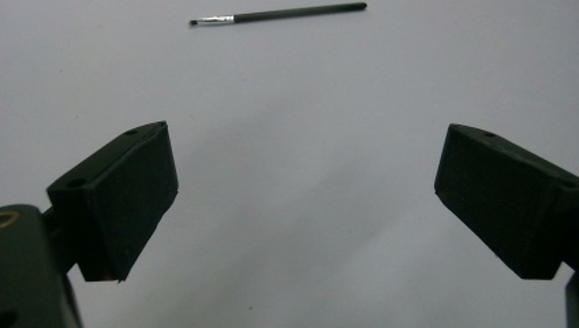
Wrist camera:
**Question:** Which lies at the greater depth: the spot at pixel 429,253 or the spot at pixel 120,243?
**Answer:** The spot at pixel 429,253

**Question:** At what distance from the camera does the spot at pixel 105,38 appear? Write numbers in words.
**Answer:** Twenty-four centimetres

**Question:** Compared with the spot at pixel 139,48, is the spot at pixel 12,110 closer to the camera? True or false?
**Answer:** True

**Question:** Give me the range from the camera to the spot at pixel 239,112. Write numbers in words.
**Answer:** Twenty centimetres

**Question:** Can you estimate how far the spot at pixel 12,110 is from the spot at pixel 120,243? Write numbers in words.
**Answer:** Twenty centimetres

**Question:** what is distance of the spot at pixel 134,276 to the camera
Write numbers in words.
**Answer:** Fifteen centimetres

